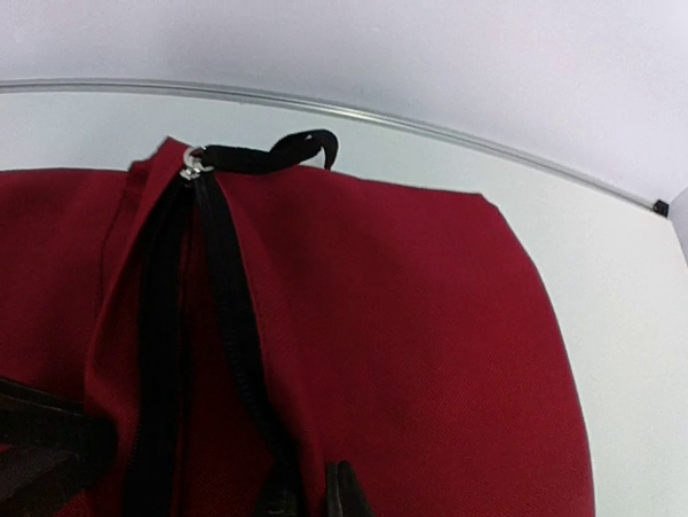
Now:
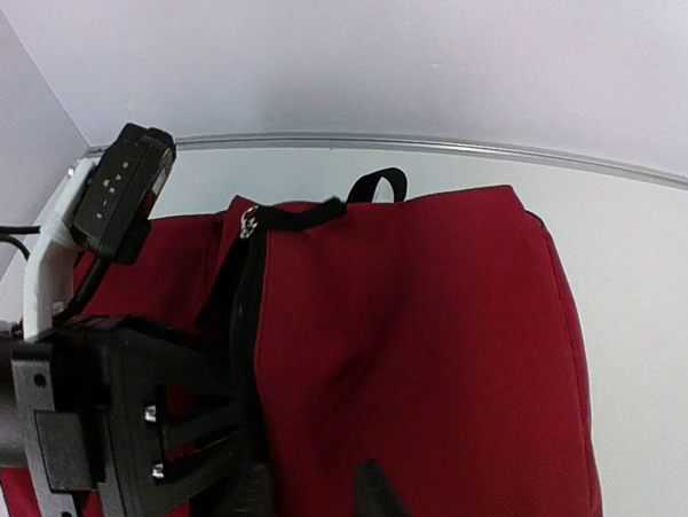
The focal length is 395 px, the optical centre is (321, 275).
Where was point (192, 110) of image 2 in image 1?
[92, 47]
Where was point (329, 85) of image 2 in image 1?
[253, 34]
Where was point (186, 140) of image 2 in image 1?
[77, 81]
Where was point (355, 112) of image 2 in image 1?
[275, 68]
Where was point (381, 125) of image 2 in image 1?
[301, 86]
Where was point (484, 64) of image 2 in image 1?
[429, 38]
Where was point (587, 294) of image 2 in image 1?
hidden
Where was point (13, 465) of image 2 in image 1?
on the gripper
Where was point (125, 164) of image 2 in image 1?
moved
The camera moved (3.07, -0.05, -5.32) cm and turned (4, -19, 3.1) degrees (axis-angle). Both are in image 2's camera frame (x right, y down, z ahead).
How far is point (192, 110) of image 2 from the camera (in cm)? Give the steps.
In image 1: (92, 47)
Lens distortion: too large to triangulate
Depth by eye ≈ 52.1 cm
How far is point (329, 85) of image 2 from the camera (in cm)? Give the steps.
In image 1: (253, 34)
Lens distortion: too large to triangulate
Depth by eye ≈ 44.4 cm
